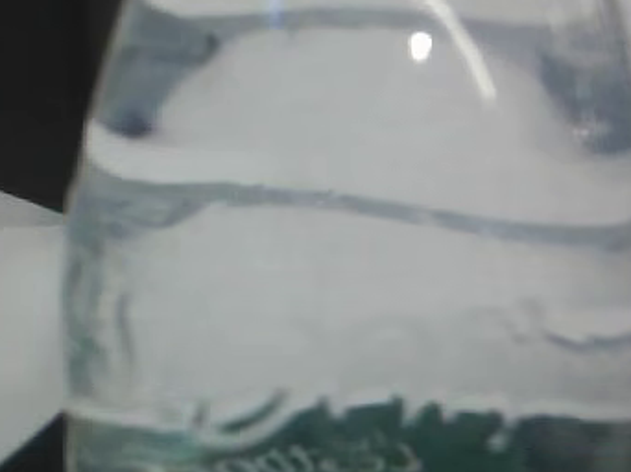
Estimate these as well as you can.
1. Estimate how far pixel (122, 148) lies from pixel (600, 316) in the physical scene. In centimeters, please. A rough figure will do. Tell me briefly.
The 3D distance between pixel (600, 316) and pixel (122, 148) comes to 14 cm.
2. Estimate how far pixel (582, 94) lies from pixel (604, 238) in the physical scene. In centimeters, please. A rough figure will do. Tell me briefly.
The 3D distance between pixel (604, 238) and pixel (582, 94) comes to 8 cm.
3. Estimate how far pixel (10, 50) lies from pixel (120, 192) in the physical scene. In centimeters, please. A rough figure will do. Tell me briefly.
The 3D distance between pixel (120, 192) and pixel (10, 50) comes to 5 cm.
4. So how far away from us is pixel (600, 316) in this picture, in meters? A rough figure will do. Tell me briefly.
Pixel (600, 316) is at a depth of 0.24 m.
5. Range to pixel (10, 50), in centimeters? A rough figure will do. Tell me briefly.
Along the camera's viewing axis, pixel (10, 50) is 23 cm out.
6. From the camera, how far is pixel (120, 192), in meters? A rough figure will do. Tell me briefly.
Relative to the camera, pixel (120, 192) sits at a depth of 0.25 m.
